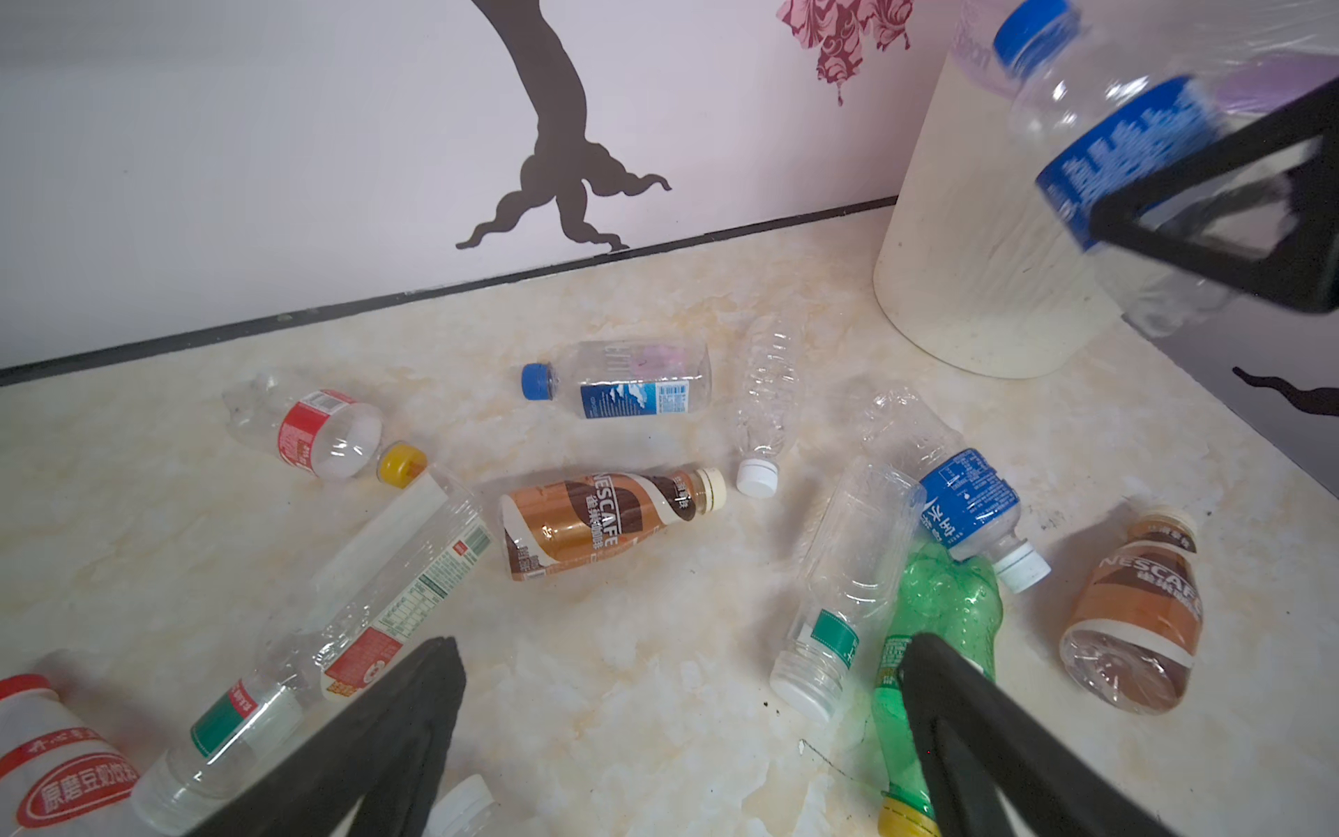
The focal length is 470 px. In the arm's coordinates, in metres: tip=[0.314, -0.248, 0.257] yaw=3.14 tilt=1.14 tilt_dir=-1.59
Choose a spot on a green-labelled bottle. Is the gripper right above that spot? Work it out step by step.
Green-labelled bottle: at (950, 605)
Spot straight below the gripper: (659, 756)
Offset right in the image ≈ 0.182 m
Offset up in the image ≈ 0.069 m
Image right, in the arm's axes = (cos(yaw), sin(yaw)) = (cos(3.14), sin(3.14)) = (-1.000, 0.002)
Image up, in the arm's axes = (-sin(yaw), cos(yaw)) = (-0.002, -1.000)
Move = offset right * image right + offset up * image up = 0.182 * (-1.000, 0.002) + 0.069 * (-0.002, -1.000) = (-0.182, -0.069) m
New position = tip + move = (0.314, -0.248) + (-0.182, -0.069) = (0.132, -0.317) m
Length of the move = sqrt((-0.182)^2 + (-0.069)^2) = 0.195 m
Lined up (within 0.02 m)? 0.195 >= 0.02, so no
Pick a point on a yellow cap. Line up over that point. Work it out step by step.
Yellow cap: at (402, 463)
Spot straight below the gripper: (659, 756)
Offset right in the image ≈ -0.194 m
Offset up in the image ≈ 0.164 m
Image right, in the arm's axes = (cos(yaw), sin(yaw)) = (cos(3.14), sin(3.14)) = (-1.000, 0.002)
Image up, in the arm's axes = (-sin(yaw), cos(yaw)) = (-0.002, -1.000)
Move = offset right * image right + offset up * image up = -0.194 * (-1.000, 0.002) + 0.164 * (-0.002, -1.000) = (0.194, -0.164) m
New position = tip + move = (0.314, -0.248) + (0.194, -0.164) = (0.508, -0.412) m
Length of the move = sqrt(0.194^2 + (-0.164)^2) = 0.254 m
Lined up already (within 0.02 m)? 0.254 >= 0.02, so no
